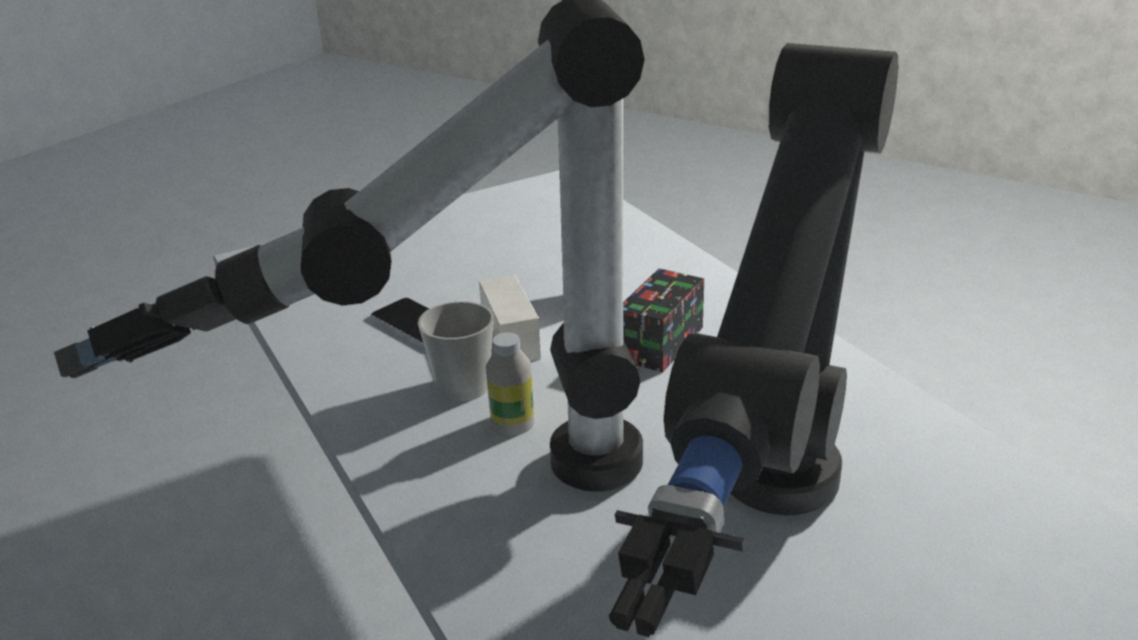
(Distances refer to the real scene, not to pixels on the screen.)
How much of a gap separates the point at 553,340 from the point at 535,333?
219 mm

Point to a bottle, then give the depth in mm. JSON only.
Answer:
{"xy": [509, 387], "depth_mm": 1164}

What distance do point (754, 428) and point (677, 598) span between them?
262mm

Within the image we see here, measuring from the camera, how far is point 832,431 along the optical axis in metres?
1.040

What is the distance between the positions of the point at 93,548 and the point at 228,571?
297 millimetres

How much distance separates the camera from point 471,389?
49.35 inches

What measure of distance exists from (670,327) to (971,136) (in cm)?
254.0

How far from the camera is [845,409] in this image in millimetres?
1219

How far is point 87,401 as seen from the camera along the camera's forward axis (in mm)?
2492

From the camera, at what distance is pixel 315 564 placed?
77.87 inches

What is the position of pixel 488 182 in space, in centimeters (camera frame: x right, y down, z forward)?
(-27.6, -47.2, 357.1)

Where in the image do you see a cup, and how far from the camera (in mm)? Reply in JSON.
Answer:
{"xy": [460, 354], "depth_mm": 1215}

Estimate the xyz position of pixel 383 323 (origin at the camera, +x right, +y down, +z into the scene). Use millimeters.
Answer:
(-253, 4, 1420)

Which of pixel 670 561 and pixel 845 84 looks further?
pixel 845 84

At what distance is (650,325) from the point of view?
127.5 centimetres

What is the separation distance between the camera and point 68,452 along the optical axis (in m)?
2.316

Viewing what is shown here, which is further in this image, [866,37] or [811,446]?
[866,37]

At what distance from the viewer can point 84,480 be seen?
2.228 m

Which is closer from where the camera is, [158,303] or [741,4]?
[158,303]
